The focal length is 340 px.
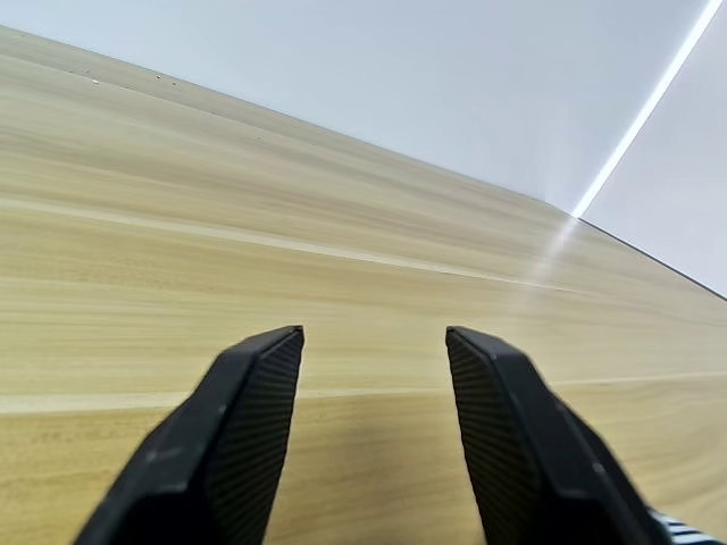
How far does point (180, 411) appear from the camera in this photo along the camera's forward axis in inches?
2.30

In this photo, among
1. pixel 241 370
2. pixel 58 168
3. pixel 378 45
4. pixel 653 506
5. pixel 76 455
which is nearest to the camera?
pixel 241 370

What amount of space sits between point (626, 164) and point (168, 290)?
0.938m

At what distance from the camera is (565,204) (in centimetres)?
82.4

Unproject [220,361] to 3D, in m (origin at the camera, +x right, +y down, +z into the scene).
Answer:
(-0.030, 0.013, 0.070)

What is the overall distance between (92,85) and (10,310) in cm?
35.0

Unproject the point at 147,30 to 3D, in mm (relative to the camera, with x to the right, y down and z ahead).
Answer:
(-285, -344, 438)

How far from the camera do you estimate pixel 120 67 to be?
437 mm

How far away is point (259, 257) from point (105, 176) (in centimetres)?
11.7

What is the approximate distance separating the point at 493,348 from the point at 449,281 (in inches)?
8.46

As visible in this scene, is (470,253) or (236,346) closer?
(236,346)

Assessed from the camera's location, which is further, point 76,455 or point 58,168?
point 58,168

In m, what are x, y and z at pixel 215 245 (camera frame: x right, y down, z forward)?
(-0.091, -0.030, 0.204)

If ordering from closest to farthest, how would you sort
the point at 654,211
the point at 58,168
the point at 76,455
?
the point at 76,455 < the point at 58,168 < the point at 654,211

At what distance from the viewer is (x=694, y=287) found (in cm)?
61.9

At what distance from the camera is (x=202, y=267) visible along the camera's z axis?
0.184 m

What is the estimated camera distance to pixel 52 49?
398 millimetres

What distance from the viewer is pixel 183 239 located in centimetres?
19.8

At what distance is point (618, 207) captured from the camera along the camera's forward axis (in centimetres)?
77.1

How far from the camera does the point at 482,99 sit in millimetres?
621

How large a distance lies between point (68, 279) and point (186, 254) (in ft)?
0.174

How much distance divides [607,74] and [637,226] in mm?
312

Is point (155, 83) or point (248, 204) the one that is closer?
point (248, 204)
